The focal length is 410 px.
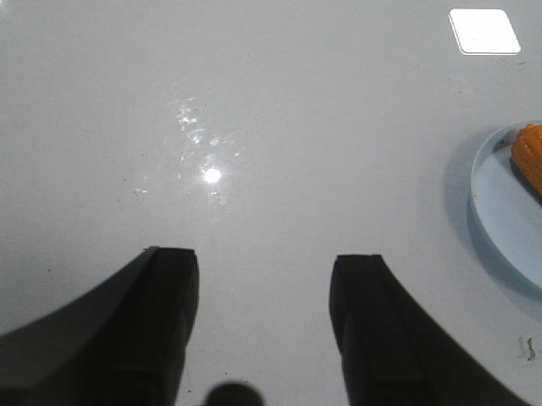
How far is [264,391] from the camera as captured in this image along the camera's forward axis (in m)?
0.30

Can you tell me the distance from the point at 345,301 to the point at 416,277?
277 mm

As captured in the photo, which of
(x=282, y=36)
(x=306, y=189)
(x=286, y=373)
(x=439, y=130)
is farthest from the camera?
(x=282, y=36)

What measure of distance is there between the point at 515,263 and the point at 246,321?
23.3 centimetres

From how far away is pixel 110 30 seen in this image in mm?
466

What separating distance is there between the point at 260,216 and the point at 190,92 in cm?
15.7

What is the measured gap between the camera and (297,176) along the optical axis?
1.275 feet

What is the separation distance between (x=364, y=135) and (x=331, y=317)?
32.2cm

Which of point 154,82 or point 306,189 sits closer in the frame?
point 306,189

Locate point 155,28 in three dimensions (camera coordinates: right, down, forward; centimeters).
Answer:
(-13.1, -17.6, 47.2)

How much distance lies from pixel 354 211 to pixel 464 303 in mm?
115

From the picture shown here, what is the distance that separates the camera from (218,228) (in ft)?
1.18

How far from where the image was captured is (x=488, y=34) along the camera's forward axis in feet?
1.63

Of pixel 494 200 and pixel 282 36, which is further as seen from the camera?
pixel 282 36

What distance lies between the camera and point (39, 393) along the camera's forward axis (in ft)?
0.20

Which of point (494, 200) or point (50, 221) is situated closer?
point (50, 221)

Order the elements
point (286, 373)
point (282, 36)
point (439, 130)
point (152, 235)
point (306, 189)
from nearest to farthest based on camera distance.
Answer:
point (286, 373), point (152, 235), point (306, 189), point (439, 130), point (282, 36)

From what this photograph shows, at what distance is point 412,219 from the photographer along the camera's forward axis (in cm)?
37.3

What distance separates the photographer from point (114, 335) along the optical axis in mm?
81

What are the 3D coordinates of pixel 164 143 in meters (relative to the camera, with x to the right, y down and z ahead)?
(-0.102, -0.039, 0.398)

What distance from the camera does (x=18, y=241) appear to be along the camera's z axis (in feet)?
1.13

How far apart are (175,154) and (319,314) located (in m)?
0.19

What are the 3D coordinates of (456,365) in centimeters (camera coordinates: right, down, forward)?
(3.3, 3.2, 7.5)
